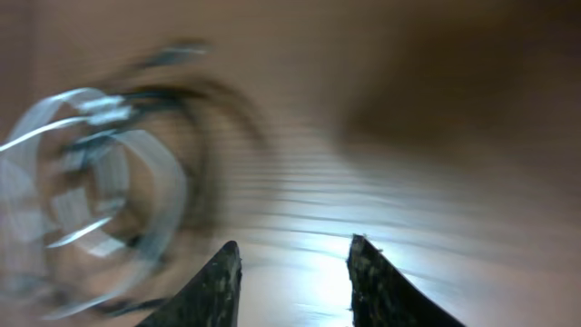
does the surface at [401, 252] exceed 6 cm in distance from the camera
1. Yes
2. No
1
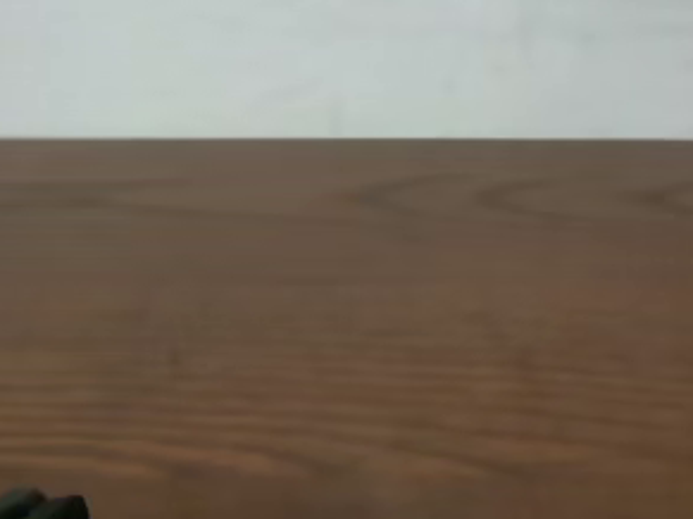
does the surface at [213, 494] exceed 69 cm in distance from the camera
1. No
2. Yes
1
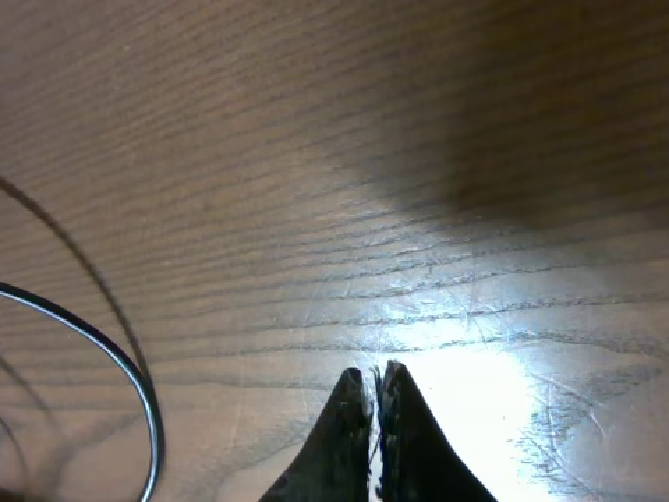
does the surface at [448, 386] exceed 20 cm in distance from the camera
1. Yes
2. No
2
